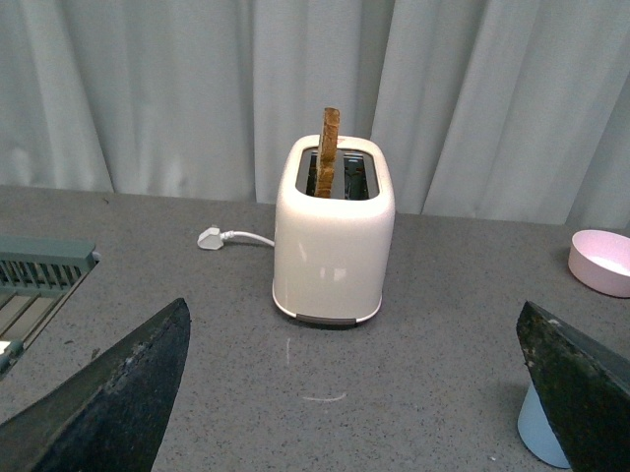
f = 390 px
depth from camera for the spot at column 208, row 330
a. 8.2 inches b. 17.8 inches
b. 17.8 inches
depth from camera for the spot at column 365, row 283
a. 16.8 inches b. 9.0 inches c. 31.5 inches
a. 16.8 inches
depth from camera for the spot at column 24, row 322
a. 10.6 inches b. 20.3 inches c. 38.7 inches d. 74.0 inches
b. 20.3 inches
